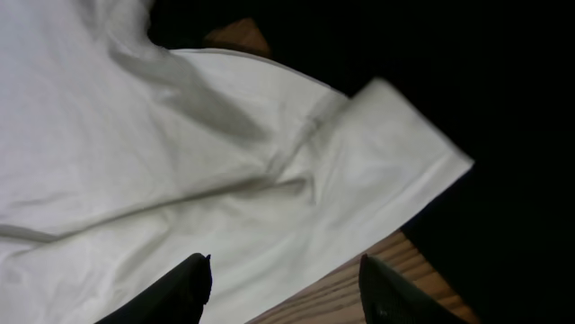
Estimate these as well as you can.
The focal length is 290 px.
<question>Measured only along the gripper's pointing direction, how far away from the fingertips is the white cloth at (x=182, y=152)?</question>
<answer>~4.8 inches</answer>
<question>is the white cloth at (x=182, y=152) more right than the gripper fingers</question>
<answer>no</answer>
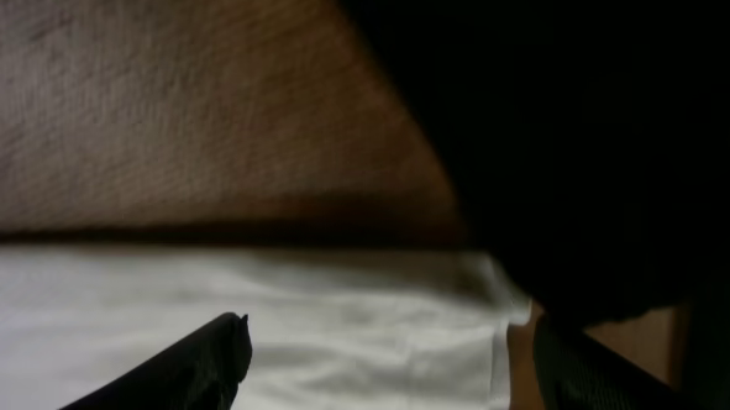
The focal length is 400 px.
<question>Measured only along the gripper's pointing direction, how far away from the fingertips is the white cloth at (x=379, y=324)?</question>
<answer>~1.1 inches</answer>
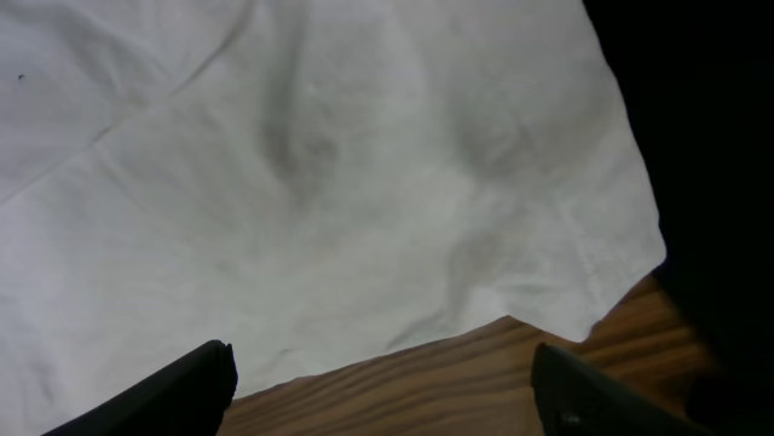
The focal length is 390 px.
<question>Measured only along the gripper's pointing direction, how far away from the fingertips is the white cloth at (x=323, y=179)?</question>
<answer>~2.4 inches</answer>
